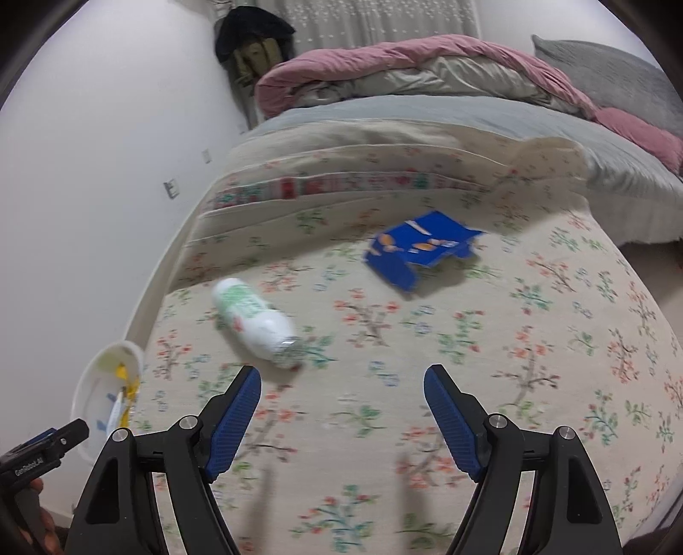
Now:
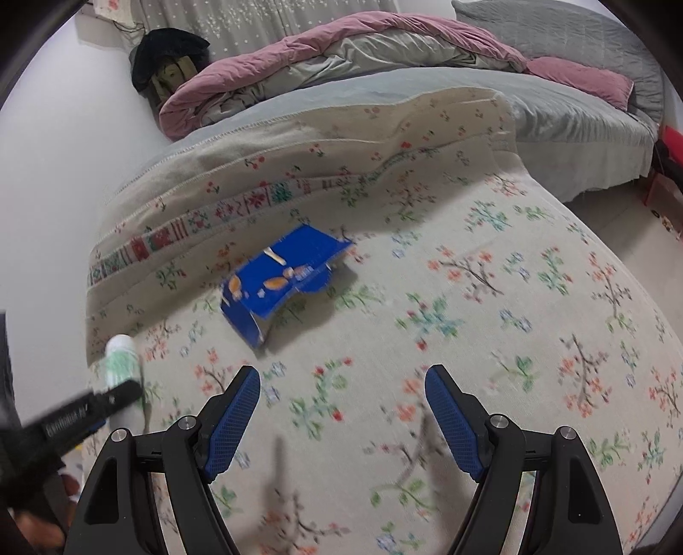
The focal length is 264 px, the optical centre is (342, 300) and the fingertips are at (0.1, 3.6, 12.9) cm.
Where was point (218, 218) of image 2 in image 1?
[370, 185]
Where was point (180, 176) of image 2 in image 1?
[342, 140]
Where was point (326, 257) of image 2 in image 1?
[465, 237]
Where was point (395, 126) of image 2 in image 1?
[514, 156]
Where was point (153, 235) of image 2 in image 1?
[308, 180]
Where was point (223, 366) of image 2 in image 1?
[369, 303]
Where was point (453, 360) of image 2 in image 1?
[547, 325]
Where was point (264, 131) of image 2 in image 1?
[419, 129]
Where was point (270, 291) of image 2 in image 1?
[423, 251]
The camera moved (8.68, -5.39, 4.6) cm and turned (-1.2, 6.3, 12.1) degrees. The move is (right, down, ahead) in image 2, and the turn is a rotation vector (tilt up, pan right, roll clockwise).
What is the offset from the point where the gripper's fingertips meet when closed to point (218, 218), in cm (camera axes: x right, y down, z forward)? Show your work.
In image 1: (370, 185)
Lens distortion: too large to triangulate
Depth by eye ≈ 21.2 cm
Right of the camera ≈ -11.3 cm
Down from the camera ≈ -7.4 cm
From the fingertips = (right, down, depth) - fingertips = (-11.3, -7.4, 21.2) - (0.1, 3.6, 12.9) = (-11.4, -11.0, 8.3) cm
Between the fingers? no
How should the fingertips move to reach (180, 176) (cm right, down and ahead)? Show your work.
In image 1: (342, 140)
Lens distortion: too large to triangulate
Depth by eye ≈ 18.9 cm
Right of the camera ≈ -14.9 cm
Down from the camera ≈ -11.4 cm
From the fingertips = (right, down, depth) - fingertips = (-14.9, -11.4, 18.9) - (0.1, 3.6, 12.9) = (-15.0, -15.0, 6.0) cm
Between the fingers? no
